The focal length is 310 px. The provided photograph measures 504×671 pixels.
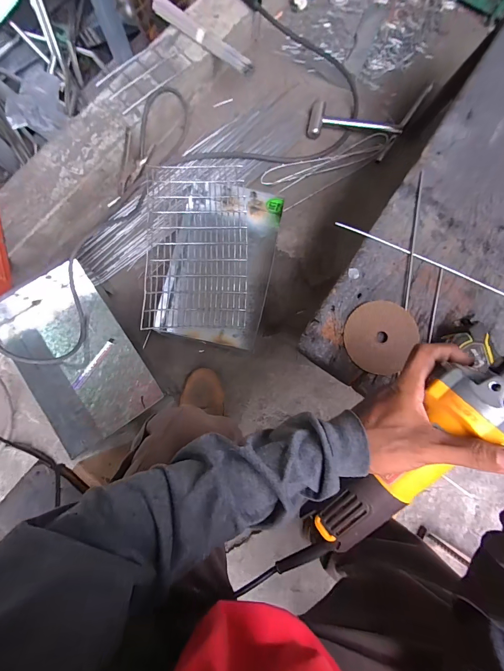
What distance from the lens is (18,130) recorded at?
918 millimetres

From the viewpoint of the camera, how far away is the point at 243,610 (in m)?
0.237

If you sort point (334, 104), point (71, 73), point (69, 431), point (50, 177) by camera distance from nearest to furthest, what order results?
point (69, 431)
point (50, 177)
point (334, 104)
point (71, 73)

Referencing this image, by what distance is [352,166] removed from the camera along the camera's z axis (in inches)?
34.90

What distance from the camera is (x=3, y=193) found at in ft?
2.484

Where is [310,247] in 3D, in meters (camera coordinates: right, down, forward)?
(0.164, -0.249, 0.868)

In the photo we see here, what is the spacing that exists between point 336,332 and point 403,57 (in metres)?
1.063

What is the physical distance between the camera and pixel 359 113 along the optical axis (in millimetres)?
904

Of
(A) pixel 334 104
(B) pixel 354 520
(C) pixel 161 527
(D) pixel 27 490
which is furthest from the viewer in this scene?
(A) pixel 334 104

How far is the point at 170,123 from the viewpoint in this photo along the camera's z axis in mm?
867

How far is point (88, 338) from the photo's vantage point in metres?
0.710

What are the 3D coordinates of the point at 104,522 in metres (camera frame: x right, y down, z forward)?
(-0.111, 0.141, 0.230)

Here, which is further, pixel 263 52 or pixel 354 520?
pixel 263 52

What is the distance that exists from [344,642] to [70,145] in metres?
1.082

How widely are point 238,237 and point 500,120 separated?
47.2cm

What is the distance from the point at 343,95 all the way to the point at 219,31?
1.272ft

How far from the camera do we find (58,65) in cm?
99.8

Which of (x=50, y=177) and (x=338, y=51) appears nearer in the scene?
(x=50, y=177)

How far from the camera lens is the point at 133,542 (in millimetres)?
230

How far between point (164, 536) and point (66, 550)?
0.067 meters

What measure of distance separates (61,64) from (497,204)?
131.6 centimetres

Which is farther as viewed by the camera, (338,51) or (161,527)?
(338,51)

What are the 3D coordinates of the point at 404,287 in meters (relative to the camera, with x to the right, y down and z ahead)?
(0.215, -0.069, 0.433)
